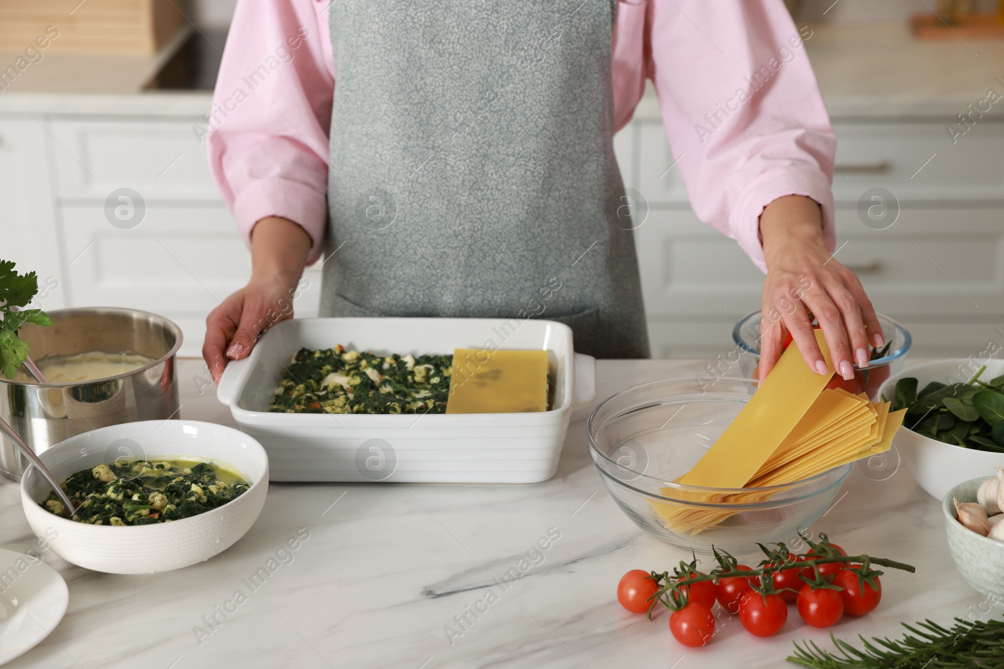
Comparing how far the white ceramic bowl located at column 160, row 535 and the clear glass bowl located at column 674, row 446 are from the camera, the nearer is the white ceramic bowl.
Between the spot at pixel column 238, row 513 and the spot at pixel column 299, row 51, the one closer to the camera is the spot at pixel column 238, row 513.
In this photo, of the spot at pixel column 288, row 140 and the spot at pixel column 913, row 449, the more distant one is the spot at pixel column 288, row 140.
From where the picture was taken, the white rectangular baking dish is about 1125 mm away.
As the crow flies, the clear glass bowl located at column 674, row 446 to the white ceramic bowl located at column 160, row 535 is 443 mm.
